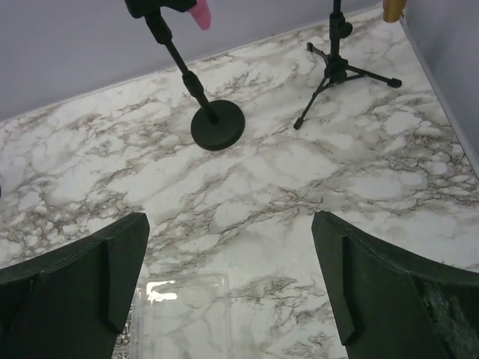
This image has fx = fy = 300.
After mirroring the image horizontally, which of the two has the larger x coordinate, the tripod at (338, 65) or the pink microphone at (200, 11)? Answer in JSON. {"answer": "the pink microphone"}
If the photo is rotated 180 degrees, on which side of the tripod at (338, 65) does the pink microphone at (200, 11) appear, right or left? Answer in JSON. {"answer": "right"}
